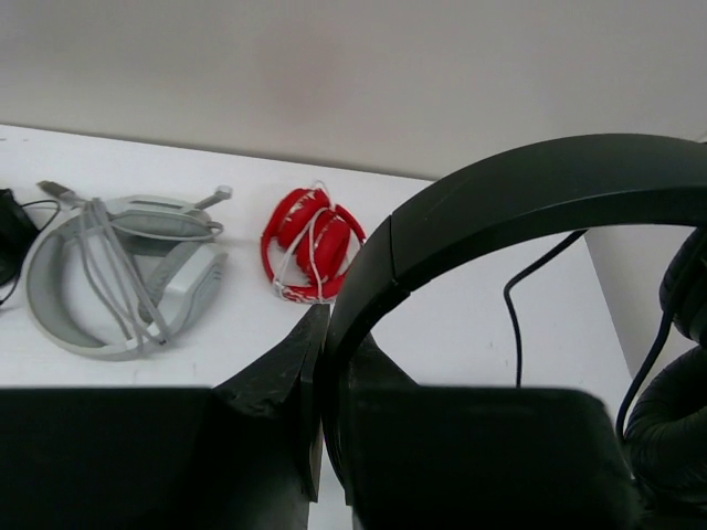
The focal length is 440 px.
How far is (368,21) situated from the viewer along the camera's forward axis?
457mm

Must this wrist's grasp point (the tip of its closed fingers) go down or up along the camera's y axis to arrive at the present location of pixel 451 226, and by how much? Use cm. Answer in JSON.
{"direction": "up", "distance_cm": 2.4}

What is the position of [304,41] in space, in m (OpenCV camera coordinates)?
(-0.054, -0.250, 0.474)

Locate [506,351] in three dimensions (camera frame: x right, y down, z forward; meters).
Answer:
(0.242, 0.131, 0.684)

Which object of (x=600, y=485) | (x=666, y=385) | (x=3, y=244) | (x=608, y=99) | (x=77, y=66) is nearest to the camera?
(x=600, y=485)

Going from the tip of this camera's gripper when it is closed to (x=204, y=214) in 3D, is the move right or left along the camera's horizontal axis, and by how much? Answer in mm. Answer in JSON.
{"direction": "left", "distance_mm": 168}

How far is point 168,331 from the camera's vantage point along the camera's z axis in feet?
1.528

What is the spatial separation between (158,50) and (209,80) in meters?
0.062

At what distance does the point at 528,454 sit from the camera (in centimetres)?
3.0

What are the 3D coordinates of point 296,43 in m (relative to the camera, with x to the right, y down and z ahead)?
(-0.063, -0.249, 0.476)

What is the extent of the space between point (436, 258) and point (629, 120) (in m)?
0.745

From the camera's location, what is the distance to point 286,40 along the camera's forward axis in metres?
0.470

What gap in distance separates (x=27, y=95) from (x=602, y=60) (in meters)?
0.701

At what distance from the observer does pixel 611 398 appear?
0.725 metres

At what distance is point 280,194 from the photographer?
2.123ft

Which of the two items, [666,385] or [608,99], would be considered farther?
[608,99]

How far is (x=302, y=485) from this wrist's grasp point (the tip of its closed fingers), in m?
0.077

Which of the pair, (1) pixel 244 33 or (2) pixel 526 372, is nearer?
(1) pixel 244 33

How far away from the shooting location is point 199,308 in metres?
0.488

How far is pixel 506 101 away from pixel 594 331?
44.6 centimetres

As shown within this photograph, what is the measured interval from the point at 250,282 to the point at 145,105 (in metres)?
0.258

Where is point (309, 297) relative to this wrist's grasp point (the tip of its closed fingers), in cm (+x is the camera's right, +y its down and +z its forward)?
(-5.1, 2.0, 41.6)

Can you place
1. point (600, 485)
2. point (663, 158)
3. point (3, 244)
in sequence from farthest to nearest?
1. point (3, 244)
2. point (663, 158)
3. point (600, 485)

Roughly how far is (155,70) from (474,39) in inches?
14.40

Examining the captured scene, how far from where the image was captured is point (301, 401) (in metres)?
0.078

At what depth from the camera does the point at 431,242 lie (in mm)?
78

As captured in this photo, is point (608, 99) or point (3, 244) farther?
point (608, 99)
